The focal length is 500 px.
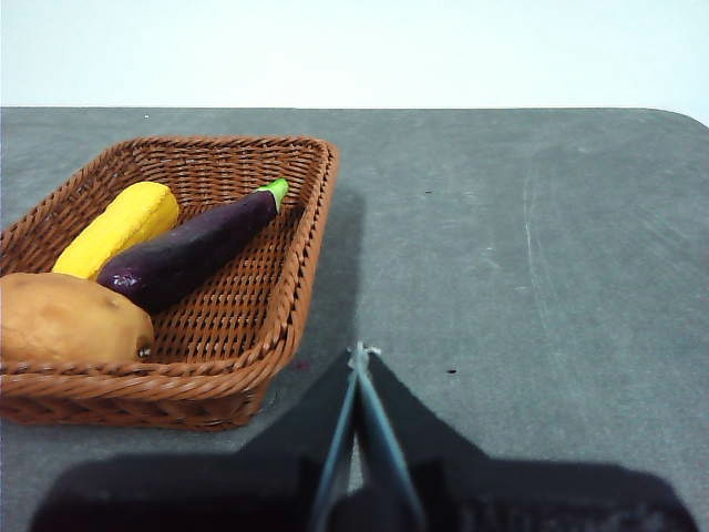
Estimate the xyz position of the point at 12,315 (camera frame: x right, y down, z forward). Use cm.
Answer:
(-16.3, 2.4, 23.2)

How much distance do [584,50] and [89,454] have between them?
70.7cm

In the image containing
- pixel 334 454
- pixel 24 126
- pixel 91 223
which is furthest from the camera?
pixel 24 126

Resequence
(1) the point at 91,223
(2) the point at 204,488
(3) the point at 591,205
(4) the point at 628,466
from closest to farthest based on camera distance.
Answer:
(2) the point at 204,488
(4) the point at 628,466
(1) the point at 91,223
(3) the point at 591,205

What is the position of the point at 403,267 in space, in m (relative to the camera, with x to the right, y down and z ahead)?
(0.031, 0.002, 0.383)

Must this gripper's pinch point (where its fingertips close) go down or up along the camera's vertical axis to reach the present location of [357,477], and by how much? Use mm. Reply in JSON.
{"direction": "down", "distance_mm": 74}

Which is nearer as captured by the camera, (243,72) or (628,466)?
(628,466)

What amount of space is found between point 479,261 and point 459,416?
0.154m

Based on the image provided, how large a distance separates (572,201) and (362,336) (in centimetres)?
27.0

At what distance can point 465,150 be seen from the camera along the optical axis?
1.911ft

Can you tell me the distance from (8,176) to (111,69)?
0.257 meters

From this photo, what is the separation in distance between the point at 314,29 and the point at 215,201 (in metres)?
0.344

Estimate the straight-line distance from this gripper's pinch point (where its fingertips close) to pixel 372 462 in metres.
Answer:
0.037

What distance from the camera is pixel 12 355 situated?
0.227 m

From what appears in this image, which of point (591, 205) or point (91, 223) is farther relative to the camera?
point (591, 205)

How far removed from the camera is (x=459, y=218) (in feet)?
1.464

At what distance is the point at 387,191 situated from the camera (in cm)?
49.3

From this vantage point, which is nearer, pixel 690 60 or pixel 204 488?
pixel 204 488

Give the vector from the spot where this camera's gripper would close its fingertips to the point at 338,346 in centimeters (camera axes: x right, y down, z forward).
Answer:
(-1.5, 2.5, 17.6)

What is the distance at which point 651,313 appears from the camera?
0.335m

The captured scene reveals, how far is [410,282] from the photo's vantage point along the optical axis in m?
0.367

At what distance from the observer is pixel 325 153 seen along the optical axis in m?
0.402

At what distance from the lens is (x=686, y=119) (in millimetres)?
668

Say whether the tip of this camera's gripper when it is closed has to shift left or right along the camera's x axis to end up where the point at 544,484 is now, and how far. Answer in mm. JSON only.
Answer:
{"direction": "right", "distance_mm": 20}

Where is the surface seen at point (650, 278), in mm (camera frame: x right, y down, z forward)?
(210, 10, 366)

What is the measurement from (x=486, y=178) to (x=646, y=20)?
34.8cm

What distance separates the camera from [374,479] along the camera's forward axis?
0.323ft
